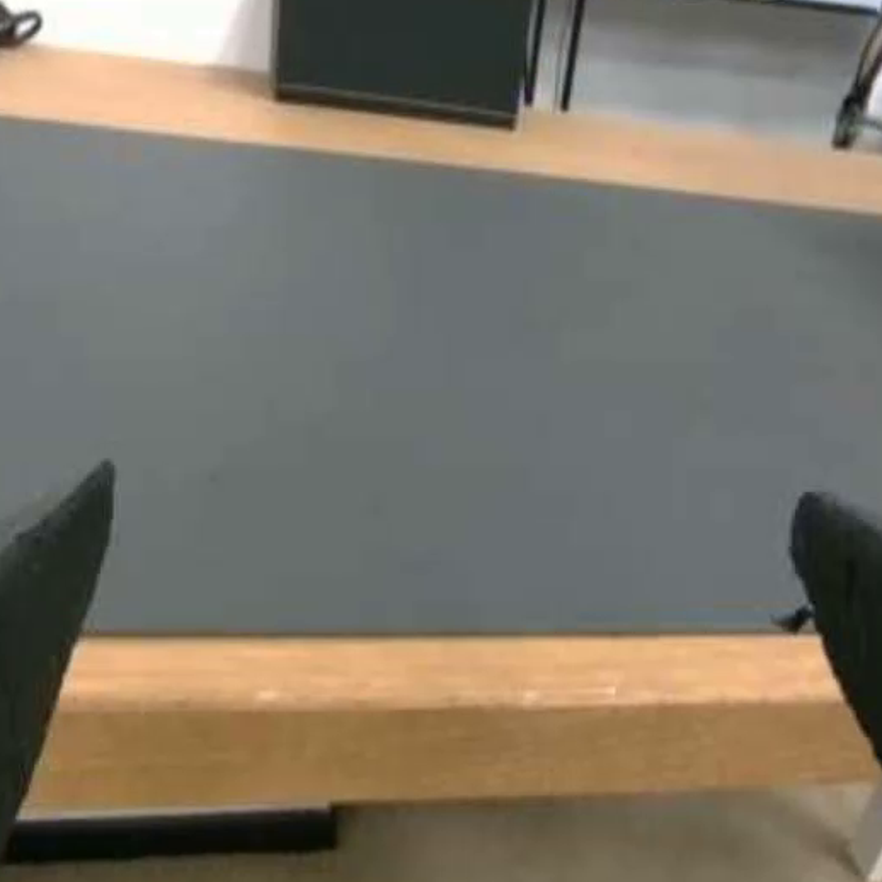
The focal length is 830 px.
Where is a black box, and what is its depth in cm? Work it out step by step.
Position in the image: (395, 26)
Edges: (275, 10), (525, 40)
Span in pixels = √((525 − 275)² + (40 − 10)²) = 252 px
True span ≈ 19.7 cm
Depth = focal length × true span / span in pixels = 830 × 19.7 / 252 = 64.9 cm
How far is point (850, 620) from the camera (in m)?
0.109
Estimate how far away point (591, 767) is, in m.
0.206
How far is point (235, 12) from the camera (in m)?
0.736
